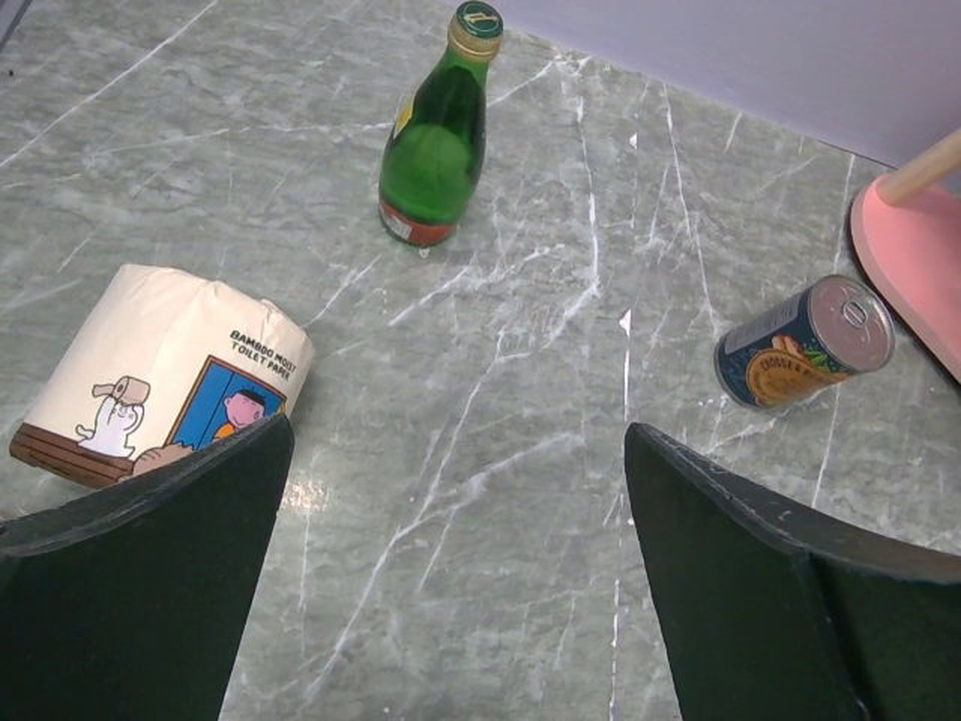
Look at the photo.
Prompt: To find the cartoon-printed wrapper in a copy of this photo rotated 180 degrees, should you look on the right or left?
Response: right

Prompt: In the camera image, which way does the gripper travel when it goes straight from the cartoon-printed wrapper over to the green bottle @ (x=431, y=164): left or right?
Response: right

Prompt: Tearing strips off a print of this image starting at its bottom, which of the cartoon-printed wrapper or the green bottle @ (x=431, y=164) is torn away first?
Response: the cartoon-printed wrapper

